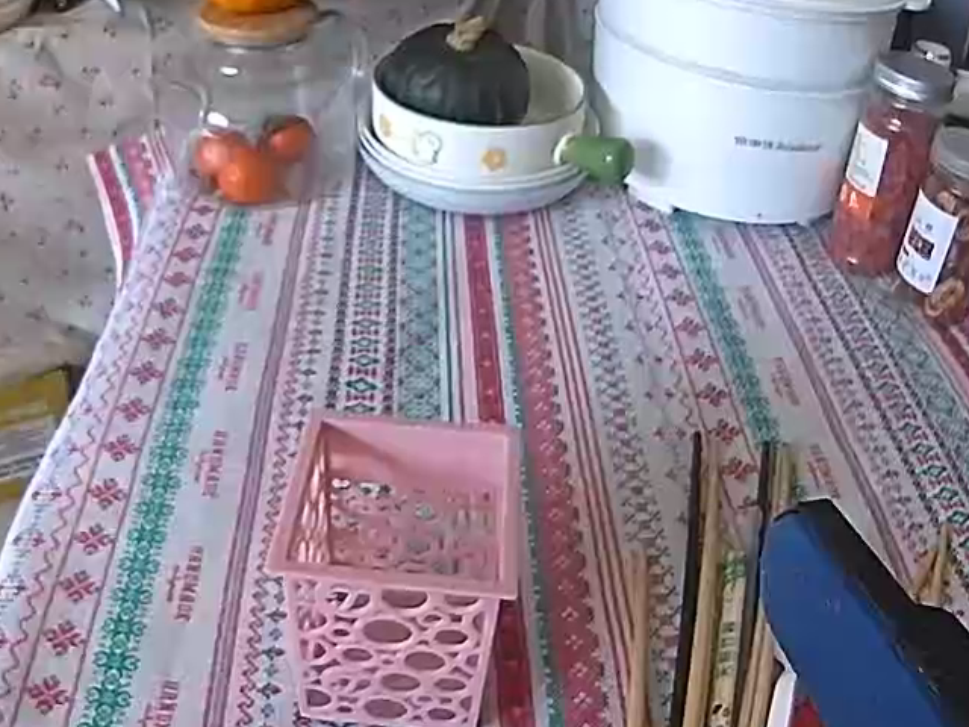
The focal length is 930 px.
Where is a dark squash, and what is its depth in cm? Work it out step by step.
Pixel: (462, 68)
Endpoints: (376, 71), (527, 71)
Span in the image = 527 - 376 = 151 px
Real span: about 10.4 cm
Depth = focal length * real span / span in the image = 930 * 10.4 / 151 = 64.1 cm
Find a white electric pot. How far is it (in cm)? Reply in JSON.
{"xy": [739, 49], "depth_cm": 55.3}
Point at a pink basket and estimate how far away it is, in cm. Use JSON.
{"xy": [403, 520], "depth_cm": 35.0}
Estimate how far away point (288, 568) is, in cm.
27.1
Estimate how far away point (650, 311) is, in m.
0.552
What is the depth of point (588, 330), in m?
0.535
